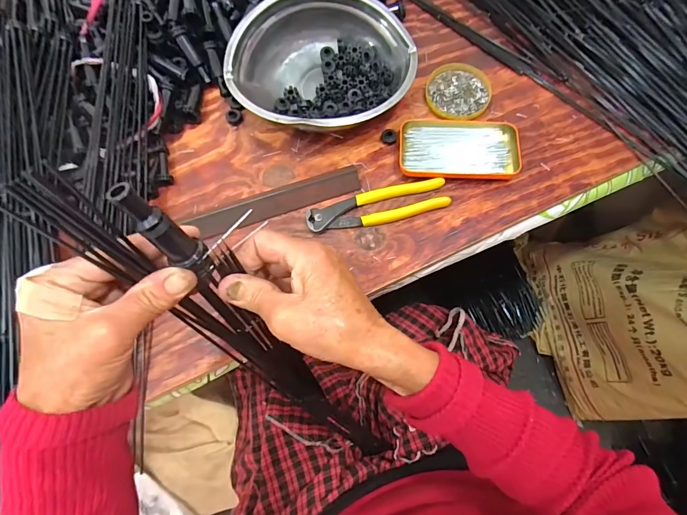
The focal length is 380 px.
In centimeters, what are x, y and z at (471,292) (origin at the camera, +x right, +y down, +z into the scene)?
(35.6, 9.5, 102.3)

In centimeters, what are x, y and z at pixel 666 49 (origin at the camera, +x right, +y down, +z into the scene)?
(41.8, -26.9, 45.2)

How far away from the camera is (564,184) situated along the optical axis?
44.9 centimetres

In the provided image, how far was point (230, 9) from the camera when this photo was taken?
0.523 meters

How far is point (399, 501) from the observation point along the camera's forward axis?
0.405 m

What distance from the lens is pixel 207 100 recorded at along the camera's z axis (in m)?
0.532

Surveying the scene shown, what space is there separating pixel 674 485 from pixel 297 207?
1.222 m

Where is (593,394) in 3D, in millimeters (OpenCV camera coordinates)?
(658, 360, 943)

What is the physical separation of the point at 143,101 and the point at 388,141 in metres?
0.298

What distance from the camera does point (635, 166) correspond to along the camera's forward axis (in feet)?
1.490

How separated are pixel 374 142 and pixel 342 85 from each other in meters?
0.087

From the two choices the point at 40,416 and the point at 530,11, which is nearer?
the point at 40,416

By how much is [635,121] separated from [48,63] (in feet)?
2.416

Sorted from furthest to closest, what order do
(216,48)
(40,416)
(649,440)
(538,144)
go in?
(649,440) > (216,48) > (538,144) > (40,416)

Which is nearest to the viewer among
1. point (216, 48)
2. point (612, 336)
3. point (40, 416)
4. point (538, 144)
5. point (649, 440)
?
point (40, 416)

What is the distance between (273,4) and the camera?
47.7 cm

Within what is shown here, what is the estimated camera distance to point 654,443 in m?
0.968

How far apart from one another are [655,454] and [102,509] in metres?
1.279

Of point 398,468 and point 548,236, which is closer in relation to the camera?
point 398,468

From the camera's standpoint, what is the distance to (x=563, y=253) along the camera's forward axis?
98.1 centimetres

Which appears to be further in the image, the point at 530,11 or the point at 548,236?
the point at 548,236

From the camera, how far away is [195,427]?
78.5 cm

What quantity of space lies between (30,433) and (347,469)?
369mm
